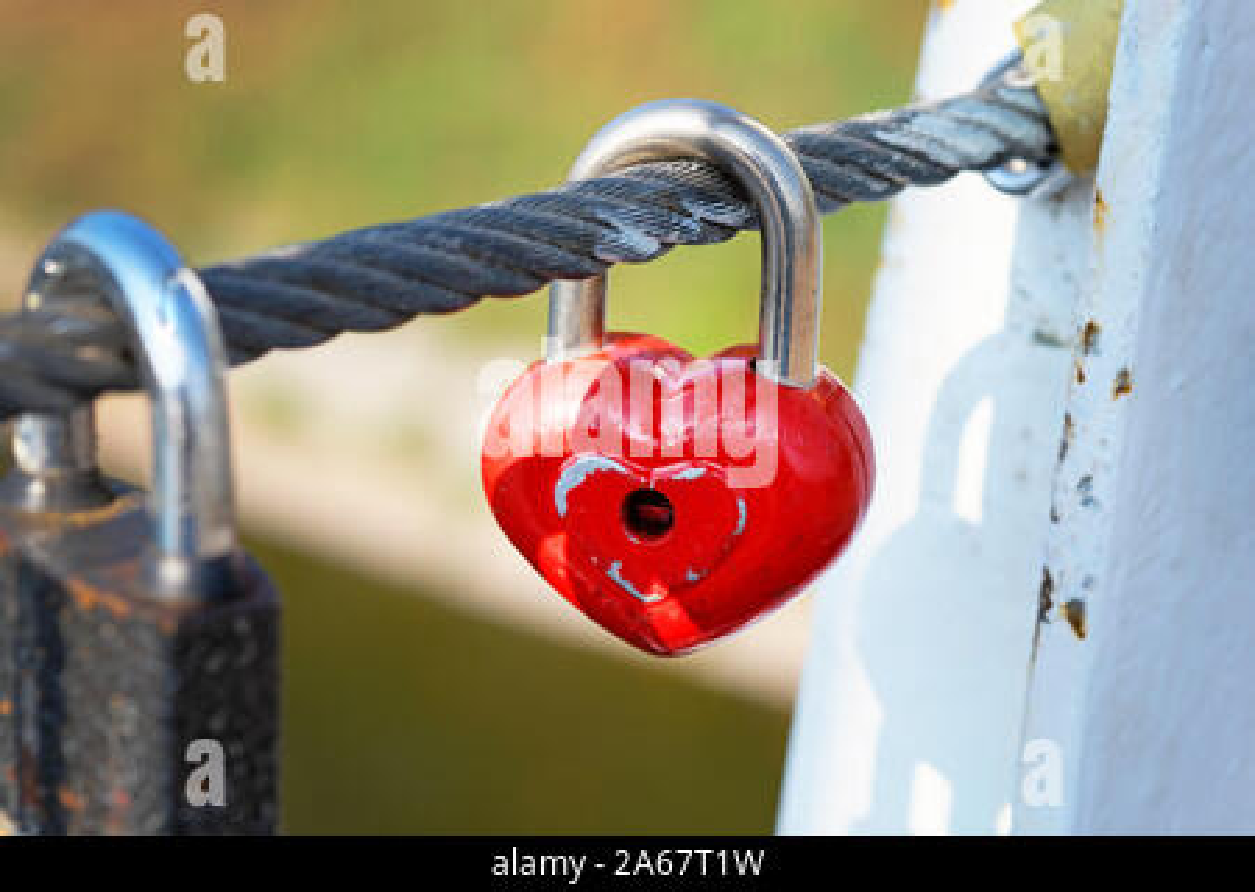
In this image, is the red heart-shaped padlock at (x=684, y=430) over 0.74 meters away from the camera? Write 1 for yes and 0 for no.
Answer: 0
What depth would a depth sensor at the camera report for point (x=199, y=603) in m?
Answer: 0.243 meters from the camera.
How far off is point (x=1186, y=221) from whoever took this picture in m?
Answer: Point (x=1186, y=221) sits about 0.351 meters away.
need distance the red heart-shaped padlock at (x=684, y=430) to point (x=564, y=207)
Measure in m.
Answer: I get 0.049 meters.
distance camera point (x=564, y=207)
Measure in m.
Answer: It's about 0.306 meters away.
